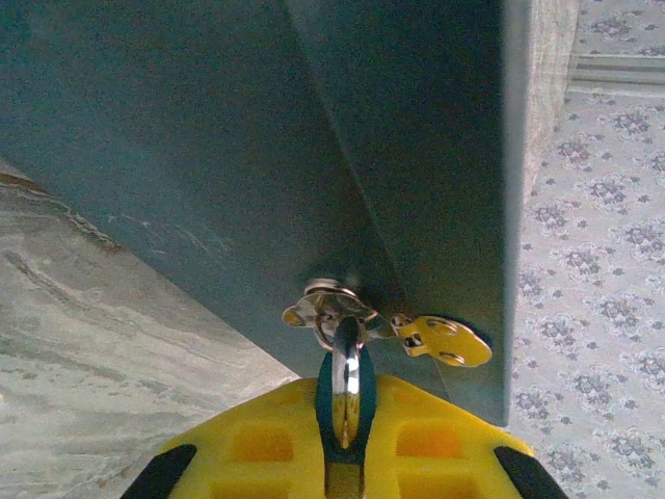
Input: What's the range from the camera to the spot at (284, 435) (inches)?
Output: Approximately 2.7 inches
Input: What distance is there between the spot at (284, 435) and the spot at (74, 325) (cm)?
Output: Approximately 8.1 centimeters
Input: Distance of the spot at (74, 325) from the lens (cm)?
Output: Approximately 11.5 centimeters
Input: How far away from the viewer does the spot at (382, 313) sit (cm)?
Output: Approximately 8.6 centimeters
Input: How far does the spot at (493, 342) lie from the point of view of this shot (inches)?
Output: Approximately 3.2 inches
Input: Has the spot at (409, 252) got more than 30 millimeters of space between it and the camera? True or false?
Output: True
